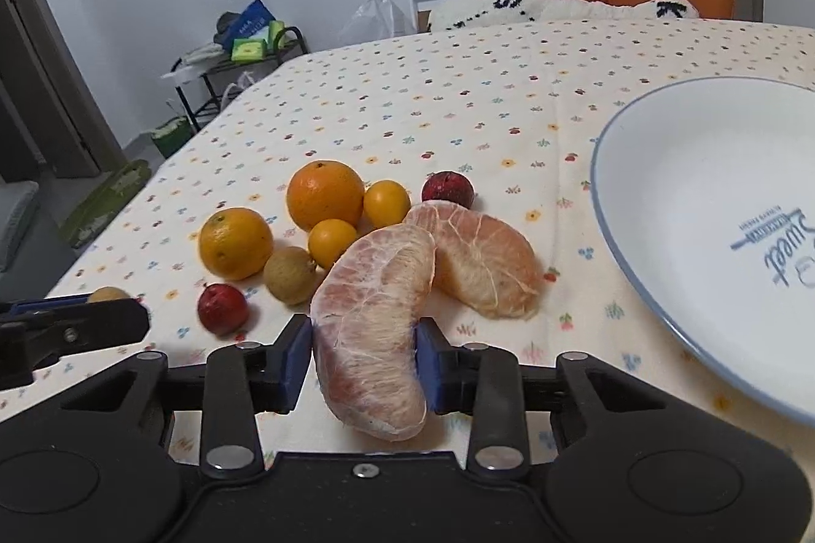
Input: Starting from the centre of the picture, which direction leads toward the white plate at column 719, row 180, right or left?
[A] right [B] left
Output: [A]
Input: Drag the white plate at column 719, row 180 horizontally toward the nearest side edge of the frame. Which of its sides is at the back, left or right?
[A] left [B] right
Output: [A]
